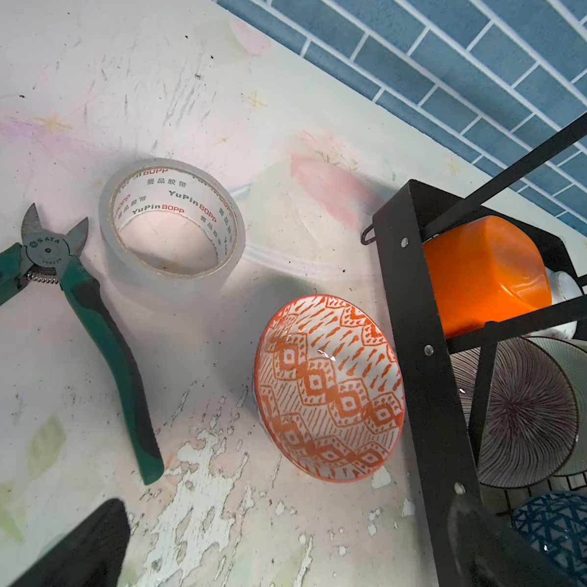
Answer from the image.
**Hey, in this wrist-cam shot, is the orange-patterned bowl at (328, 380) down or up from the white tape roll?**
down

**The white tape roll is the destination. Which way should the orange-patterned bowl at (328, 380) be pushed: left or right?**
left

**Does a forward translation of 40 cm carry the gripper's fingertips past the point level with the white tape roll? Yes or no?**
Yes

